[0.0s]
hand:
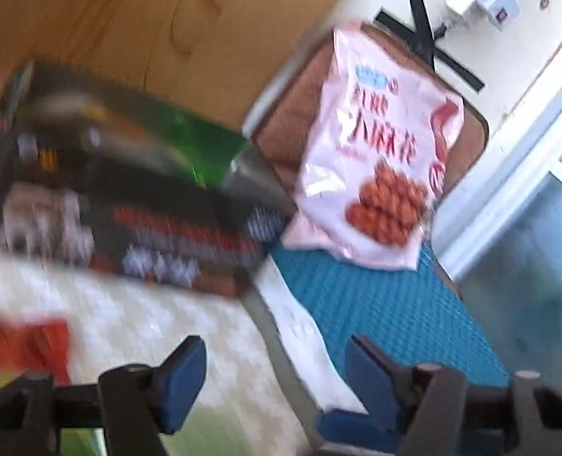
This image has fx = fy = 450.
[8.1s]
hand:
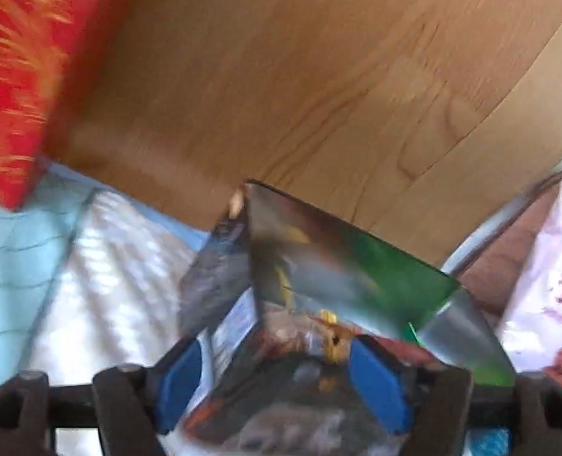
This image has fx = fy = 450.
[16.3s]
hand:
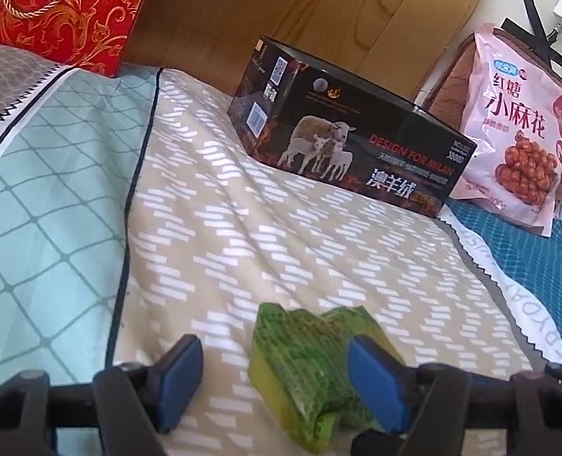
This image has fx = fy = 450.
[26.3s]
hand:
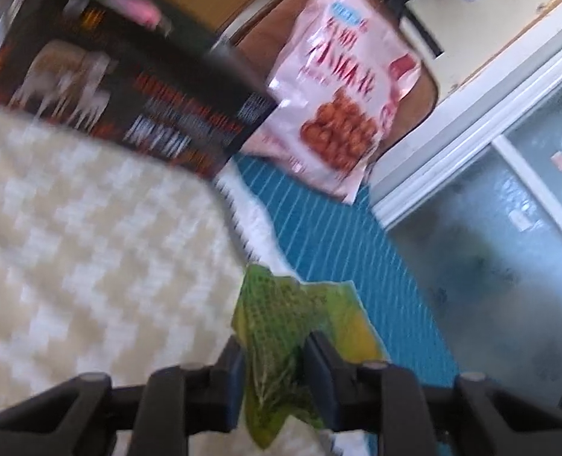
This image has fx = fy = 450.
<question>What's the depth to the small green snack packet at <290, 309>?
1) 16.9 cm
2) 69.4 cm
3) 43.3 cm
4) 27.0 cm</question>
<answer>1) 16.9 cm</answer>
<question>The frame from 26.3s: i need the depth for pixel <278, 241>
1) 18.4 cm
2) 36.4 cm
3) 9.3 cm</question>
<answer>2) 36.4 cm</answer>
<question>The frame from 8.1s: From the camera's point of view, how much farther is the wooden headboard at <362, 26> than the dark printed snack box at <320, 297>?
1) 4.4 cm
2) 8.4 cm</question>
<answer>2) 8.4 cm</answer>
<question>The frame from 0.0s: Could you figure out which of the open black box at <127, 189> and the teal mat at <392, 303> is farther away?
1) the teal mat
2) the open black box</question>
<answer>1) the teal mat</answer>
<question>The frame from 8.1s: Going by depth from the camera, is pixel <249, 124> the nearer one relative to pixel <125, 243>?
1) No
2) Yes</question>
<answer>1) No</answer>
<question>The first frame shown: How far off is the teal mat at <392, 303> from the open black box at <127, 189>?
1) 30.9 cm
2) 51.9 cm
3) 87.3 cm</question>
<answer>1) 30.9 cm</answer>
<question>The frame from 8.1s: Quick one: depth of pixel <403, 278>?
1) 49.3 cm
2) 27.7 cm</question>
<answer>2) 27.7 cm</answer>
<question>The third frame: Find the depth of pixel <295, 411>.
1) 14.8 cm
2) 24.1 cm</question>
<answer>1) 14.8 cm</answer>
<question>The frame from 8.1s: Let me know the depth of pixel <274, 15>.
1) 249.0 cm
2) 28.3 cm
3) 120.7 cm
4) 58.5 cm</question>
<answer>2) 28.3 cm</answer>
